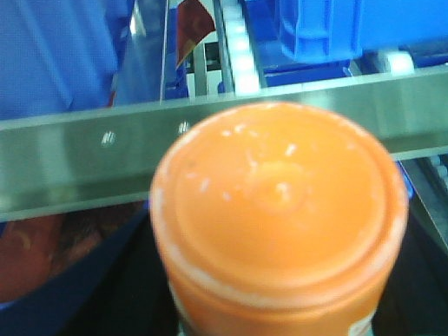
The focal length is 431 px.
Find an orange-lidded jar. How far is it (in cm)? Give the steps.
Pixel: (278, 194)
Edges: (151, 221), (406, 221)
Apparent size = 406 - 151 = 255 px
Actual size ≈ 4.8 cm
Distance from the camera = focal length · actual size / apparent size = 431 · 4.8 / 255 = 8.1 cm
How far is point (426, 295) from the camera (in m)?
0.080
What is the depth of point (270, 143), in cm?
9.2
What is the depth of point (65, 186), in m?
0.338
